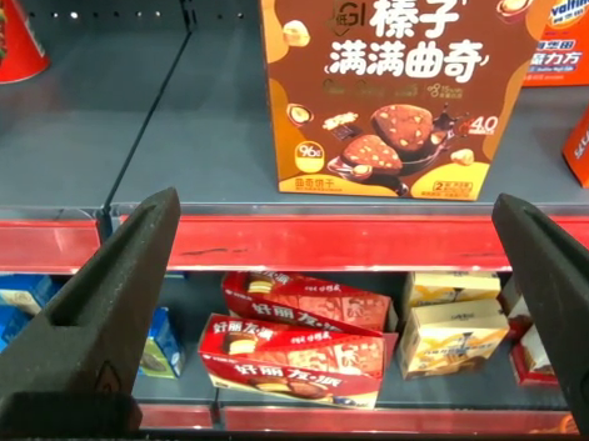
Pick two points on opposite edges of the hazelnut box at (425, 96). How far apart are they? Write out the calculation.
True size ≈ 13.0 cm
Endpoints: (269, 96), (518, 96)
Apparent size = 518 − 269 = 249 px
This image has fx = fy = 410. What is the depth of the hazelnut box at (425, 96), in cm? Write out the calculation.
Depth = focal length × true size / apparent size = 410 × 13.0 / 249 = 21.4 cm
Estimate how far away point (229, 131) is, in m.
0.342
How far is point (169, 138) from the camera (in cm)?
34.0
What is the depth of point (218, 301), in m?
0.676
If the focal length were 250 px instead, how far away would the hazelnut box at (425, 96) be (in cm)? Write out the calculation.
Depth = focal length × true size / apparent size = 250 × 13.0 / 249 = 13.1 cm
